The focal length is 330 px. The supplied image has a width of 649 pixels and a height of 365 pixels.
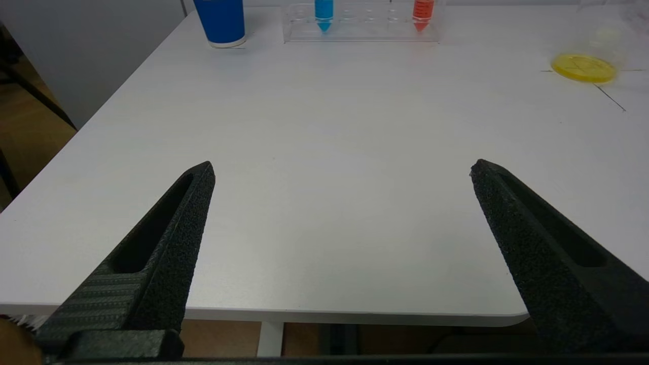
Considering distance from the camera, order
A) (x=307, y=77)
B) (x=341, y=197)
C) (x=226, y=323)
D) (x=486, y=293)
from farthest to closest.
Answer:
(x=307, y=77) → (x=341, y=197) → (x=226, y=323) → (x=486, y=293)

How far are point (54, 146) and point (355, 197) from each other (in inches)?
71.97

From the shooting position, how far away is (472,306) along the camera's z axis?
0.21 meters

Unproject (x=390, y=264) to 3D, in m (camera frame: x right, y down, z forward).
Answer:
(0.050, 0.061, 0.236)

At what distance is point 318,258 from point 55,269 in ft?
0.64

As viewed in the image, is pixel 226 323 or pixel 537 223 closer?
pixel 537 223

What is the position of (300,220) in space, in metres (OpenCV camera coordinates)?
(-0.016, 0.033, 0.266)

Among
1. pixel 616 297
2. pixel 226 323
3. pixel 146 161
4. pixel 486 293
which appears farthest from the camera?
pixel 146 161

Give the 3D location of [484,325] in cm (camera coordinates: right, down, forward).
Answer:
(10.8, 9.6, 21.4)

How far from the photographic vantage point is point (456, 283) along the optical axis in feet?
0.73

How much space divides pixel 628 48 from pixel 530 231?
50.2cm

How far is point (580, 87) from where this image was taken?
1.304 feet

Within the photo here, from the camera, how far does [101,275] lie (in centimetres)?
7.3

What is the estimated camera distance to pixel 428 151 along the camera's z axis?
0.32m

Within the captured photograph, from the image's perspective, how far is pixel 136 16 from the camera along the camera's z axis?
2.295ft

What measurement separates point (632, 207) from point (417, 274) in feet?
0.64

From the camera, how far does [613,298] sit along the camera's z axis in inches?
2.53

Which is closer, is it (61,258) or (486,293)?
(486,293)

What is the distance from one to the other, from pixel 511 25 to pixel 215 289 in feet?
1.99

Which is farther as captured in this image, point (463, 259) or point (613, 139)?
point (613, 139)

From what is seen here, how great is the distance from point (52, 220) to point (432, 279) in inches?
12.14

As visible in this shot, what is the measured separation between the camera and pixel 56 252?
0.819 ft

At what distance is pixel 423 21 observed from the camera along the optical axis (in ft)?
1.66
